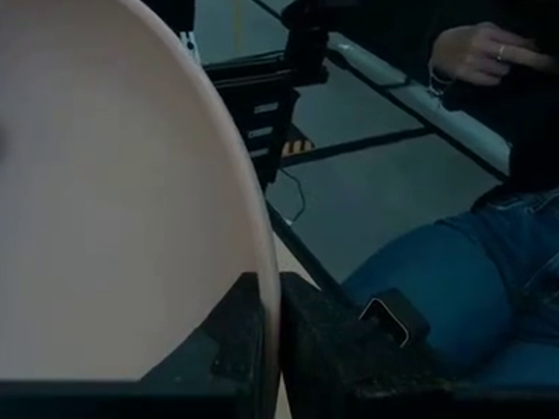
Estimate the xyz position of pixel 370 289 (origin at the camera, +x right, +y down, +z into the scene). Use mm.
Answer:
(117, 105, 608)

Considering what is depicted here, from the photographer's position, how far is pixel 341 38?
3.540 meters

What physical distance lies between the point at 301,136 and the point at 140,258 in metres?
2.264

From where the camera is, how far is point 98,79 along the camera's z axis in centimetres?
13.5

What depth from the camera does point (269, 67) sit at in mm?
753

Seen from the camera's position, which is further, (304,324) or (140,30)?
(140,30)

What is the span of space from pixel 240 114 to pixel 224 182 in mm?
623

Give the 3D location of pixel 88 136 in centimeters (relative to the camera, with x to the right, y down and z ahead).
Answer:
(-6.4, -2.5, 14.7)

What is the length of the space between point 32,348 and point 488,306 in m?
0.558

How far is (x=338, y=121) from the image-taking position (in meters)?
2.575

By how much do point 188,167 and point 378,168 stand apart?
2215 millimetres

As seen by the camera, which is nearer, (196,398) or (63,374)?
(196,398)

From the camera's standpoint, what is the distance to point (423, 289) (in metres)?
0.590

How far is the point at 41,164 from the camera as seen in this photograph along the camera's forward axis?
0.161 m

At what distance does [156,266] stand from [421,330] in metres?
0.291

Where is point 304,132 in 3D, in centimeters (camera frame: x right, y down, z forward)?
(12.4, -40.2, 241.3)

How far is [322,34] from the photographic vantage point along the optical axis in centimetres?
74.0

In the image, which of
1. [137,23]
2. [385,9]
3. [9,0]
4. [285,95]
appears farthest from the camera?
[385,9]

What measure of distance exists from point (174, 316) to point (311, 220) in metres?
1.753

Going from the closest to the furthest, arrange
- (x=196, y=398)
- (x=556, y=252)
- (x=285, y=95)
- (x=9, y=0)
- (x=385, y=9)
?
(x=196, y=398)
(x=9, y=0)
(x=556, y=252)
(x=285, y=95)
(x=385, y=9)

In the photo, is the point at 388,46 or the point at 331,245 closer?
the point at 331,245

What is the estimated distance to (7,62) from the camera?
0.150 meters

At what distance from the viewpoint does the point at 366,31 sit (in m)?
3.456
